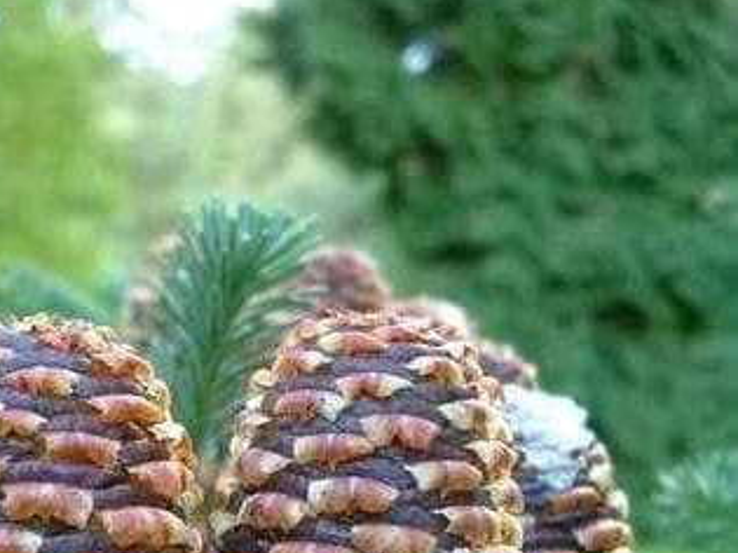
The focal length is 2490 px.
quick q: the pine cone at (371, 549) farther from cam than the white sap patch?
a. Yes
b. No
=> b
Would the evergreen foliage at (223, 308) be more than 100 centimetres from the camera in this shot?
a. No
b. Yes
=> a
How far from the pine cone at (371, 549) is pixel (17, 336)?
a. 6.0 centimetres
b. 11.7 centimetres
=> a
